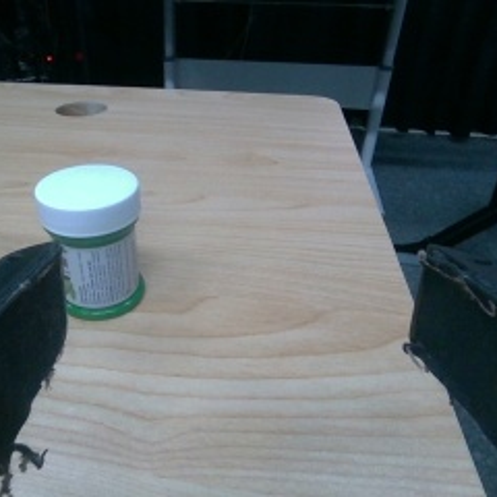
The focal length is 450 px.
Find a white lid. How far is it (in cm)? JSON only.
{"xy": [85, 193], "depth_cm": 16.9}
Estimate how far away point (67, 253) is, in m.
0.175
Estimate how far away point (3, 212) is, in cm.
26.4
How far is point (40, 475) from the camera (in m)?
0.134
